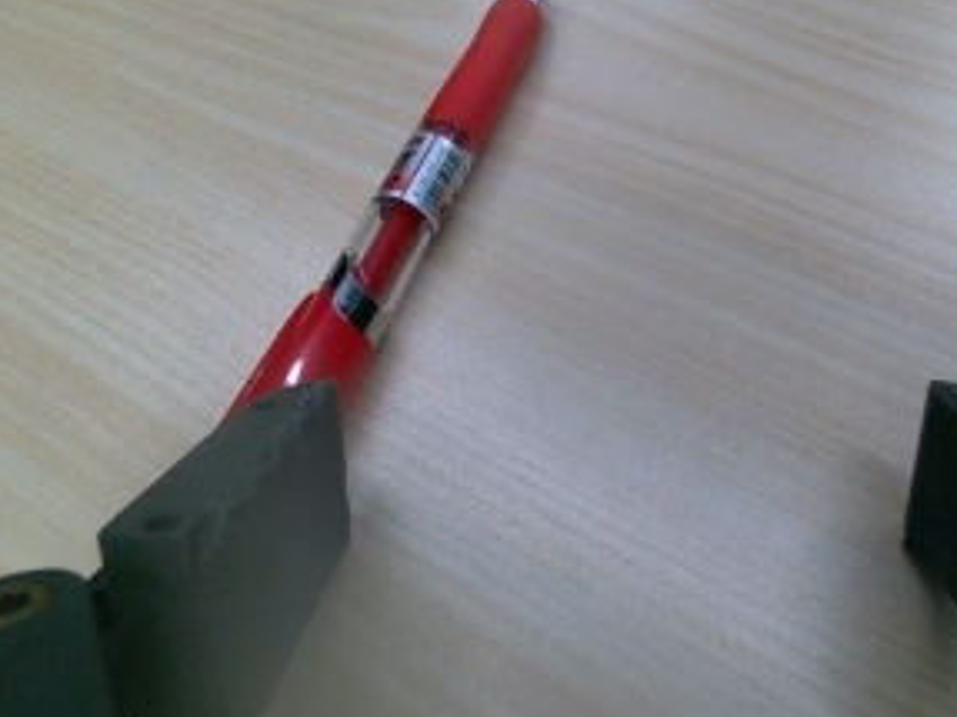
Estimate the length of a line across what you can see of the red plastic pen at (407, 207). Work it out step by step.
Real size ≈ 1.2 cm
Endpoints: (376, 187), (441, 229)
Apparent size = √((441 - 376)² + (229 - 187)²) = 77 px
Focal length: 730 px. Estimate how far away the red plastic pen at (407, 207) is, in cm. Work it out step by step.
Depth = focal length · real size / apparent size = 730 · 1.2 / 77 = 11.4 cm
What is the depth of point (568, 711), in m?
0.09
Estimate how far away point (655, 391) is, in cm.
11.4
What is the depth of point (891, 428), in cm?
11.1
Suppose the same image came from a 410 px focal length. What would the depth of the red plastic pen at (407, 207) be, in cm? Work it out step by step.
Depth = focal length · real size / apparent size = 410 · 1.2 / 77 = 6.4 cm
